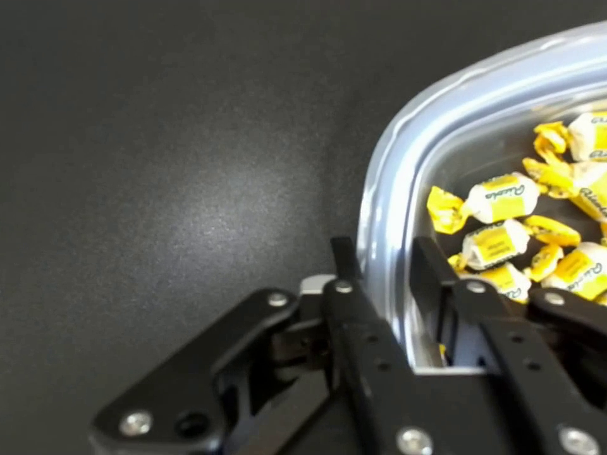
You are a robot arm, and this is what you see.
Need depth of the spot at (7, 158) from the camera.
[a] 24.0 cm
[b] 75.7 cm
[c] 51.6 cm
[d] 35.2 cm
[a]

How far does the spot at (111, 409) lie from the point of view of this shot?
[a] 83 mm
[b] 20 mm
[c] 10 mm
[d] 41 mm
[a]

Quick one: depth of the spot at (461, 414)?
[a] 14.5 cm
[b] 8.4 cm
[b]

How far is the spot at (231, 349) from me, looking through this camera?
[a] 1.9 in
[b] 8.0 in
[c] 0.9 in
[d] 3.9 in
[d]

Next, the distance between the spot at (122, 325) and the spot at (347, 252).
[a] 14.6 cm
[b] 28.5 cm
[a]

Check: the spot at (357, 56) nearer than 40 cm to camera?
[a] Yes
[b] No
[a]

